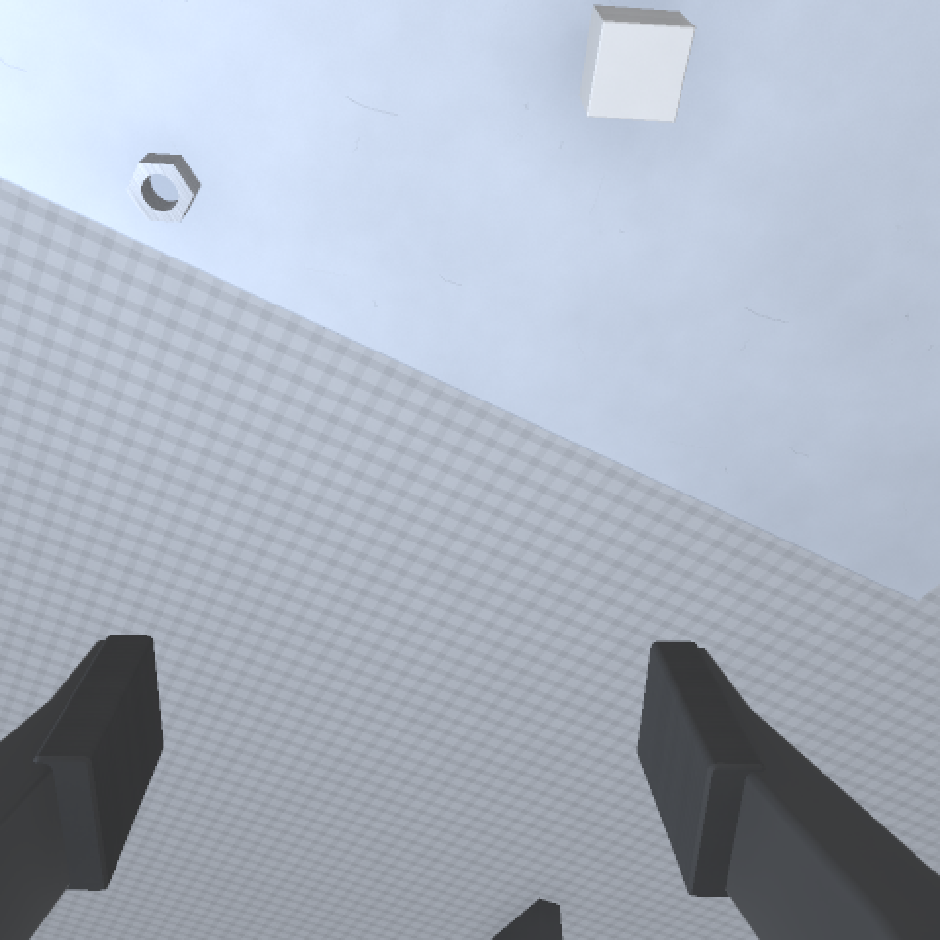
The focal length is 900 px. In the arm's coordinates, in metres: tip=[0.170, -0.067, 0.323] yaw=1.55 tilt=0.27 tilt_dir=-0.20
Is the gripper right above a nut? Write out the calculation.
Nut: at (155, 202)
Going straight down, the gripper lands at: (442, 176)
Gap right in the image ≈ -0.127 m
Gap up in the image ≈ -0.014 m
Image right, in the arm's axes = (cos(yaw), sin(yaw)) = (cos(1.55), sin(1.55)) = (0.021, 1.000)
Image up, in the arm's axes = (-sin(yaw), cos(yaw)) = (-1.000, 0.021)
Move = gap right × image right + gap up × image up = -0.127 × (0.021, 1.000) + (-0.014) × (-1.000, 0.021) = (0.011, -0.127) m
Target = tip + move = (0.170, -0.067) + (0.011, -0.127) = (0.181, -0.194) m
Length of the move = √(0.011² + (-0.127)²) = 0.127 m
Lined up (within 0.02 m)? 0.127 ≥ 0.02, so no
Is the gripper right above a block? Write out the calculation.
Block: at (635, 63)
Going straight down, the gripper lands at: (442, 176)
Gap right in the image ≈ 0.071 m
Gap up in the image ≈ 0.054 m
Image right, in the arm's axes = (cos(yaw), sin(yaw)) = (cos(1.55), sin(1.55)) = (0.021, 1.000)
Image up, in the arm's axes = (-sin(yaw), cos(yaw)) = (-1.000, 0.021)
Move = gap right × image right + gap up × image up = 0.071 × (0.021, 1.000) + 0.054 × (-1.000, 0.021) = (-0.053, 0.072) m
Target = tip + move = (0.170, -0.067) + (-0.053, 0.072) = (0.117, 0.005) m
Length of the move = √((-0.053)² + 0.072²) = 0.089 m
Lined up (within 0.02 m)? 0.089 ≥ 0.02, so no
